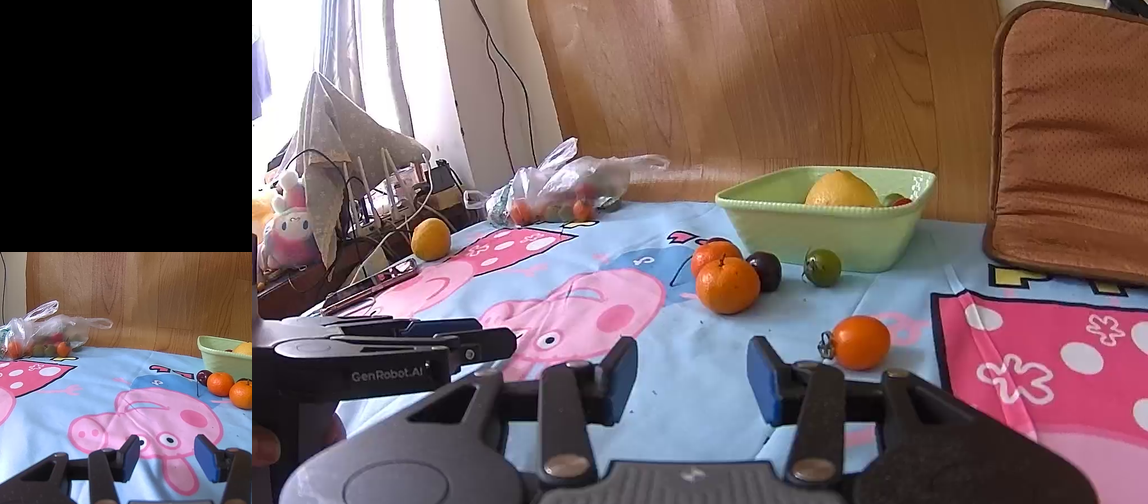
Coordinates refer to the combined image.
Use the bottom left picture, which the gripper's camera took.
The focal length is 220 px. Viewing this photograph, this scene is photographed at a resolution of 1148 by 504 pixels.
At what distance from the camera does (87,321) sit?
490 mm

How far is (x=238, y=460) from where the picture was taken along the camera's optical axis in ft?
0.271

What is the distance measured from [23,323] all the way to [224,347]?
0.447 metres

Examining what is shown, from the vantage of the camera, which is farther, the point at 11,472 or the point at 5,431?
the point at 5,431

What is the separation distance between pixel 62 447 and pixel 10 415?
3.68 inches

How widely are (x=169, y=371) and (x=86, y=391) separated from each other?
0.143m

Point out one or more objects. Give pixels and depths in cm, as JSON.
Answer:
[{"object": "counter", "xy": [32, 422], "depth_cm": 22.3}]

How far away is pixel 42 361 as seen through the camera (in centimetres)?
41.8

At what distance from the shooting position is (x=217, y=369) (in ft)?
1.054

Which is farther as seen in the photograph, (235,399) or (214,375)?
(214,375)

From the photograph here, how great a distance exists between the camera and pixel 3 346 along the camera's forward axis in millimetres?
421

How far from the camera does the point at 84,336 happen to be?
48.9 cm

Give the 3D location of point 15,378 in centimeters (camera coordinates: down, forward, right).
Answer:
(-0.1, 33.5, -18.7)

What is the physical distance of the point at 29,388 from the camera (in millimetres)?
303

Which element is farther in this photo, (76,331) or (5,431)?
(76,331)

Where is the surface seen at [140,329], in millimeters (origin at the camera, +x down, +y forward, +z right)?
(-122, 538, 33)

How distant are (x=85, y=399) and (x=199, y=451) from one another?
17.9 centimetres

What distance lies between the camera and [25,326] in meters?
0.432
